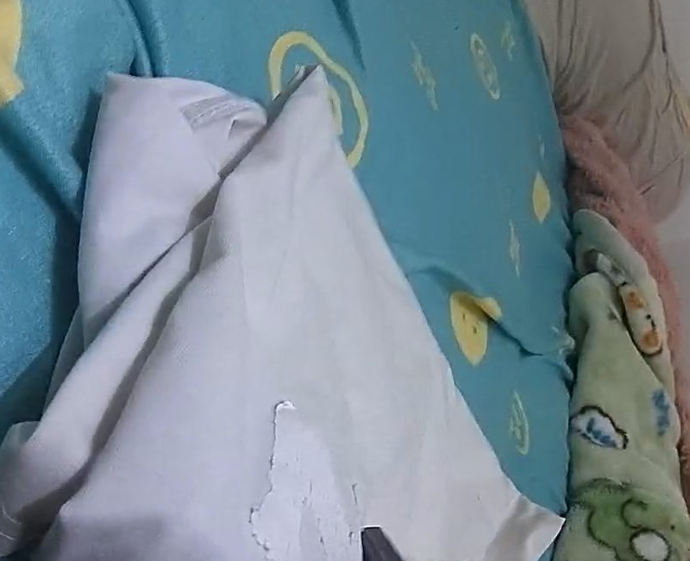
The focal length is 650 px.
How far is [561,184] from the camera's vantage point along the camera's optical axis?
96.4 centimetres

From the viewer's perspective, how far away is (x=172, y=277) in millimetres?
138

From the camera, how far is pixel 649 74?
3.348 feet

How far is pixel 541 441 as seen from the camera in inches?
24.21

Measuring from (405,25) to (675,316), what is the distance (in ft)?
2.224

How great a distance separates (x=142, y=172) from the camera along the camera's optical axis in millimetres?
155

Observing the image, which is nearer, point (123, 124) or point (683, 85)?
point (123, 124)

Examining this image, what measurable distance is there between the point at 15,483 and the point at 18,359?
0.047 meters

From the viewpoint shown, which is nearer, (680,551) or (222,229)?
(222,229)

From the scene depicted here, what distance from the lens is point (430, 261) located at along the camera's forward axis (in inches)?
14.77

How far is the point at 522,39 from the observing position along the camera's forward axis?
902 mm

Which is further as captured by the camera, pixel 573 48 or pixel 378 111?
pixel 573 48

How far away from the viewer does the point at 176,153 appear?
162 millimetres

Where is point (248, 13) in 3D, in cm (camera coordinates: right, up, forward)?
(-4.1, 12.4, 27.7)

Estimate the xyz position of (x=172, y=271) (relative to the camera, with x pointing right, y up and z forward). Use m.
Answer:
(-0.038, 0.003, 0.139)

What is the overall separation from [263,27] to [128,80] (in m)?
0.134

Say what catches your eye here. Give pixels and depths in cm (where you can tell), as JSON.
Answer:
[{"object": "grey pillow", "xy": [601, 28], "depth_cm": 96.2}, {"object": "green cartoon-print blanket", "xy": [618, 460], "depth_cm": 67.6}, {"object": "white garment", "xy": [265, 348]}]

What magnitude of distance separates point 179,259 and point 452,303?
0.955 feet
